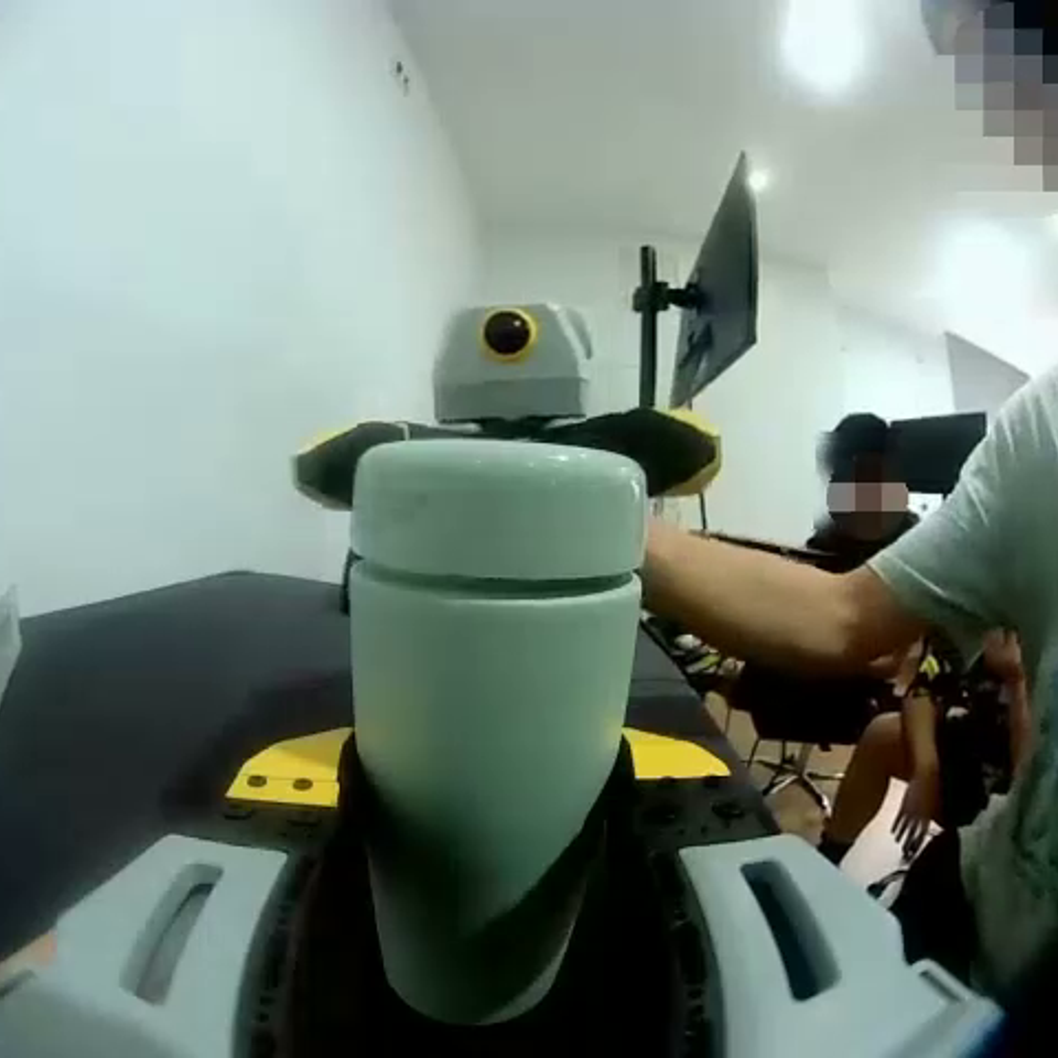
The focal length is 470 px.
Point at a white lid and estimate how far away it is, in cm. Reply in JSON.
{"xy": [446, 508], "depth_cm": 7.2}
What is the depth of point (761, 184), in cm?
135.3
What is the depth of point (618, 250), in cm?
204.6
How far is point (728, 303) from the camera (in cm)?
57.6
